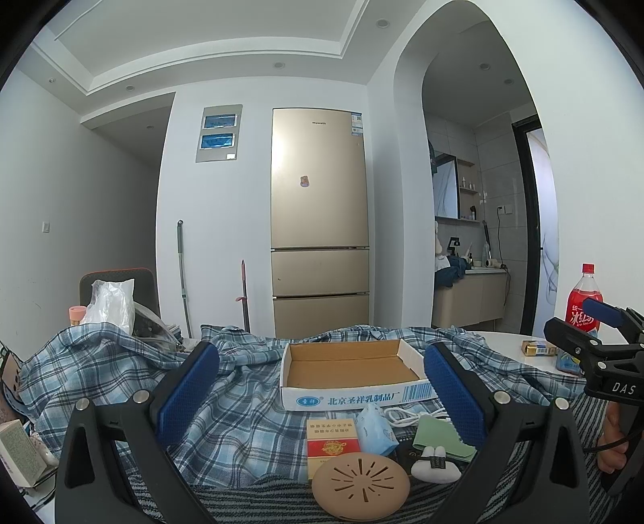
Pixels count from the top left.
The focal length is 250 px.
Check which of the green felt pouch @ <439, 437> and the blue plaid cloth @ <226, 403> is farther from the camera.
The blue plaid cloth
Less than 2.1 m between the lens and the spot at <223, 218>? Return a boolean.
True
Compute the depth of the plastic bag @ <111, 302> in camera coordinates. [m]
0.319 m
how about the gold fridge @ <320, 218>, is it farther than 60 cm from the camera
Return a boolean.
True
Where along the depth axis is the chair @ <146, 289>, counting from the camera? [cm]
80.7 cm
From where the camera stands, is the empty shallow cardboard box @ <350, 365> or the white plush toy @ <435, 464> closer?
The white plush toy
